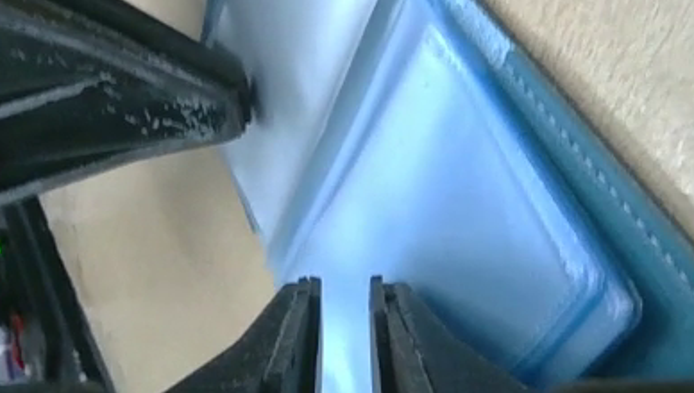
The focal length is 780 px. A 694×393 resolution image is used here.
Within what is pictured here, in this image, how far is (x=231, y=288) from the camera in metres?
0.24

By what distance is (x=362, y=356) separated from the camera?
17.2cm

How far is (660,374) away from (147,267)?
0.24 m

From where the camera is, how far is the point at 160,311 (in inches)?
12.22

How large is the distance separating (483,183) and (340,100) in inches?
1.80

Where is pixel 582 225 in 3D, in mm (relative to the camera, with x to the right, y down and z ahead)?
(34, 4, 111)

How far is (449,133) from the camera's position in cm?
13.3

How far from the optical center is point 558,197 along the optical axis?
0.373ft

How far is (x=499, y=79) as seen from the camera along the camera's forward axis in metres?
0.13

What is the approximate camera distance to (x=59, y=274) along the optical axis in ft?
1.60

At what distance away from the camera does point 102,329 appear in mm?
392

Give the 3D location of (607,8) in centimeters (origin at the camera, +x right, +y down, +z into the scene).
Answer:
(3.9, -2.8, 11.2)

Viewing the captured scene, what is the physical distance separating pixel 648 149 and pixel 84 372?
38.3 centimetres

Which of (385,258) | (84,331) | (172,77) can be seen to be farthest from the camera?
(84,331)

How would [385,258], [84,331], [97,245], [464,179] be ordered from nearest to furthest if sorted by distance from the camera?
[464,179], [385,258], [97,245], [84,331]

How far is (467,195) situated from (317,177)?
0.05m

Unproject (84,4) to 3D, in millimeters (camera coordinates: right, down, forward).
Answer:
(-65, -48, 189)

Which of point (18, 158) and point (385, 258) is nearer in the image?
point (385, 258)

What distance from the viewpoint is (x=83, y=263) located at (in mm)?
410

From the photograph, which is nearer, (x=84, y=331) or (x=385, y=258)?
(x=385, y=258)

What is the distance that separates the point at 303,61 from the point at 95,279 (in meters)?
0.25

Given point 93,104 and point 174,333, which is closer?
point 93,104

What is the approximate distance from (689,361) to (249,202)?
0.13m
